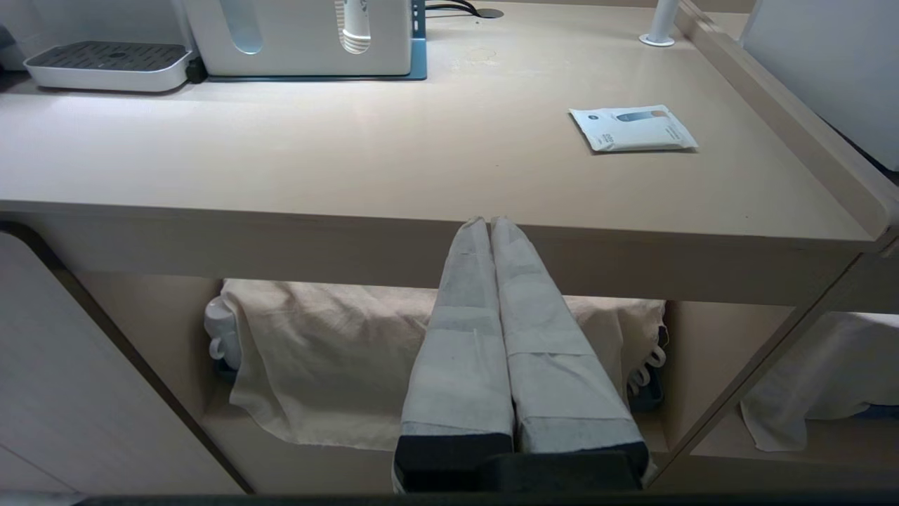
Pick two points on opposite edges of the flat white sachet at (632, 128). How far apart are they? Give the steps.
True span ≈ 12.3 cm
Edge pixels: (580, 130), (685, 127)
Apparent span = √((685 - 580)² + (130 - 127)²) = 105 px
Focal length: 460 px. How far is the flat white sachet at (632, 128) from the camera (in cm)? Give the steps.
Depth = focal length · true span / apparent span = 460 · 12.3 / 105 = 53.9 cm
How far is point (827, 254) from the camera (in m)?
0.429
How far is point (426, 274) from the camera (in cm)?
46.5
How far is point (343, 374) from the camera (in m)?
0.788
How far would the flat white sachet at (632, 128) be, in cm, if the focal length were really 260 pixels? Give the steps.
Depth = focal length · true span / apparent span = 260 · 12.3 / 105 = 30.5 cm
